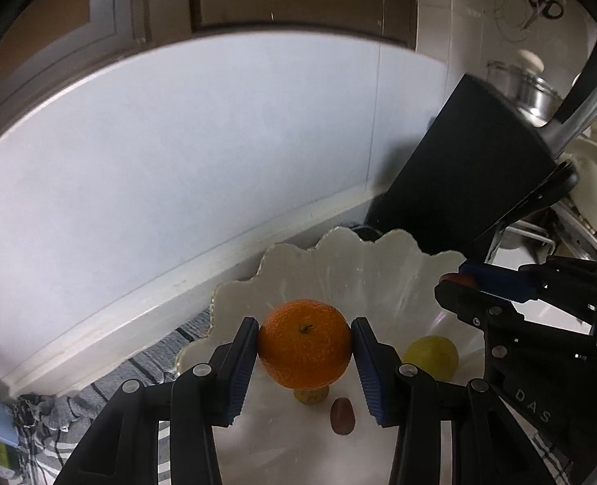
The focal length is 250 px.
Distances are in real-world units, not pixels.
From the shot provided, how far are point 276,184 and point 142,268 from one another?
0.15 meters

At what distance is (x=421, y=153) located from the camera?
0.709ft

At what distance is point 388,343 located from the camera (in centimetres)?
21.2

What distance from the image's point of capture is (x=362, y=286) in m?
0.24

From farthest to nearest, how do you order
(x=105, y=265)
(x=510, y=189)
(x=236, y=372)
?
(x=105, y=265), (x=510, y=189), (x=236, y=372)

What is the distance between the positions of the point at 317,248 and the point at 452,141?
0.16m

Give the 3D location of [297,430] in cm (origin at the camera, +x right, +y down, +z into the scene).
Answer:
(-0.1, 15.0, 15.9)

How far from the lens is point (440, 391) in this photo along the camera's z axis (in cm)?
6.0

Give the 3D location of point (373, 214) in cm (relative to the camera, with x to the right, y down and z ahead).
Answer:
(9.9, -3.8, 31.9)

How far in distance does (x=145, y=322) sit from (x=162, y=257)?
0.233 ft

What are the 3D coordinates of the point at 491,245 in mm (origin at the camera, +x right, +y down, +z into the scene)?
(187, -1, 191)

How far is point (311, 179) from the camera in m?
0.27

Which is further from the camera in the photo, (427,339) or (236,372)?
(427,339)

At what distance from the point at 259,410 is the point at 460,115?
299mm

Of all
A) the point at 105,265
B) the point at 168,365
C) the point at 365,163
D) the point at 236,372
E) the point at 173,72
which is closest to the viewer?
the point at 236,372

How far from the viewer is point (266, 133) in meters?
0.20

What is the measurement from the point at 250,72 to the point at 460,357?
31.0 cm

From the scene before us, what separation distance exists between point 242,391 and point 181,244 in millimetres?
173

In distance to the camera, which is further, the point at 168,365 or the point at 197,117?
the point at 168,365

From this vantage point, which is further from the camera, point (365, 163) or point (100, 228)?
point (365, 163)

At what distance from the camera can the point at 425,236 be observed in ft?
0.83

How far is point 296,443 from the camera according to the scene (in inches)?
5.90

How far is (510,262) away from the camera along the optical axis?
0.29 m
